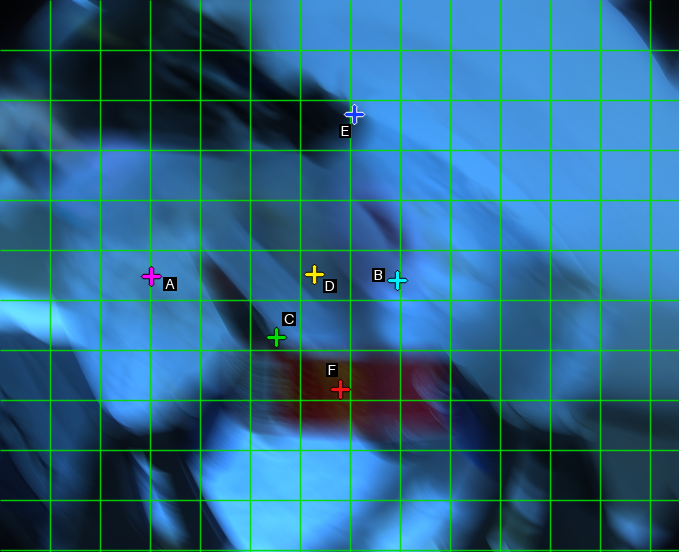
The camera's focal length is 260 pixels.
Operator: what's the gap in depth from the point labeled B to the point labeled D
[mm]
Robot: 43
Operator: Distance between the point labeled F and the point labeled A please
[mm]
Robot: 182
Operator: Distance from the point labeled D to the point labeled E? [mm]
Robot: 115
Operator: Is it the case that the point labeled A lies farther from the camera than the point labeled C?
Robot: yep
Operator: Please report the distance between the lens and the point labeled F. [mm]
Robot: 86
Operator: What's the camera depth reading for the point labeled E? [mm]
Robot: 150
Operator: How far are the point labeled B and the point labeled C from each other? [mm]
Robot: 78
